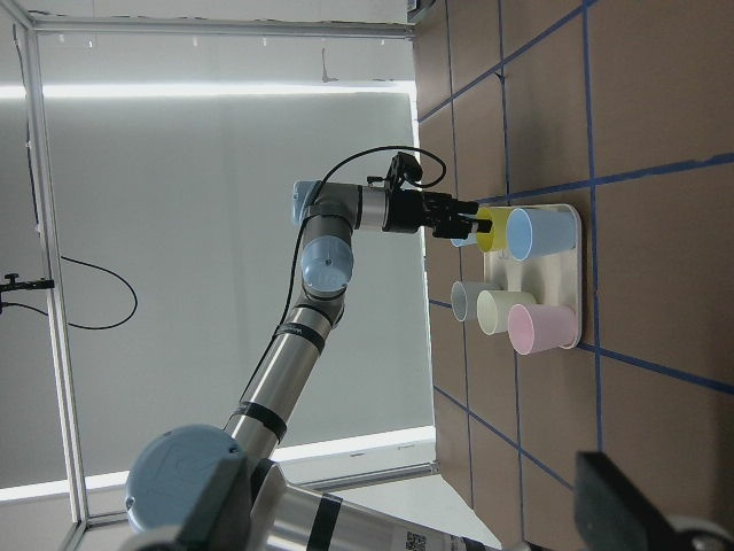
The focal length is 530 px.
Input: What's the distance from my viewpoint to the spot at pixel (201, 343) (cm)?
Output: The spot at pixel (201, 343) sits about 242 cm away.
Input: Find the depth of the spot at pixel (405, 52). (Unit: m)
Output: I'd estimate 1.50 m.
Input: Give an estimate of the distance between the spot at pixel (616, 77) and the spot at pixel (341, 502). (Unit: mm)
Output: ~609 mm
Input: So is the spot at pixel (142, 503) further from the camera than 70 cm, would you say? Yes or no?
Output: No.
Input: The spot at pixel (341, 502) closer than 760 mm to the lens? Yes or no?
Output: Yes.
